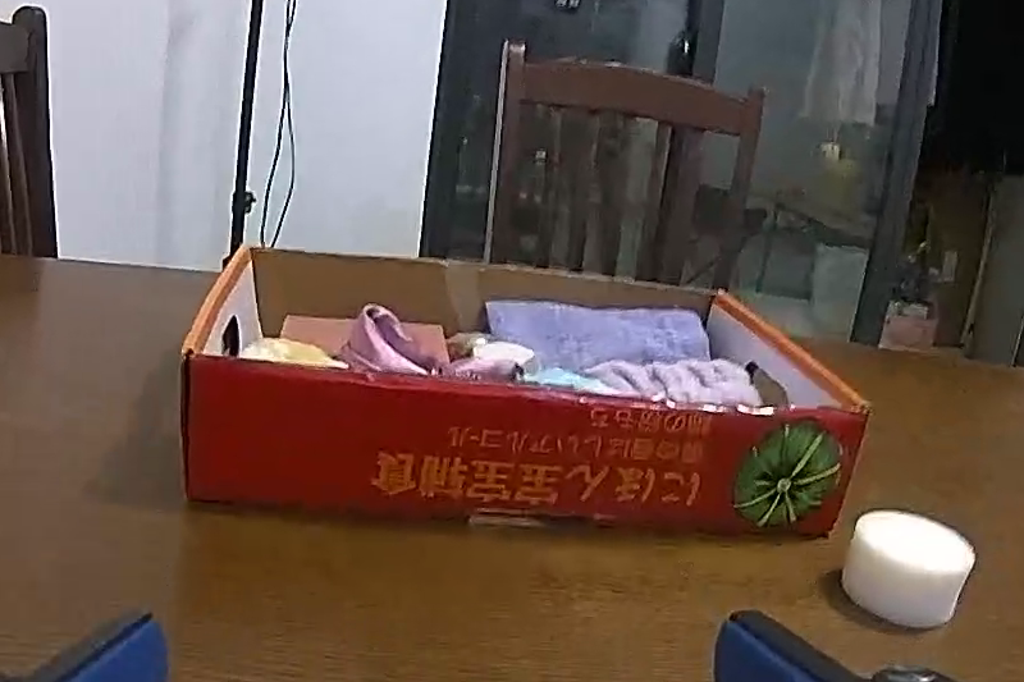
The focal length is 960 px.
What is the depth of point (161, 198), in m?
2.018
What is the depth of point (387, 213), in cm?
207.5
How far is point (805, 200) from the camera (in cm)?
222.1
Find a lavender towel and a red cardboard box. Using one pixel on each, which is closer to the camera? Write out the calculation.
Lavender towel: at (572, 335), depth ≈ 59.6 cm
Red cardboard box: at (273, 433), depth ≈ 40.8 cm
Depths: 40.8 < 59.6
Closer: red cardboard box
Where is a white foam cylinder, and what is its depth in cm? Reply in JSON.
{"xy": [906, 572], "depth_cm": 37.5}
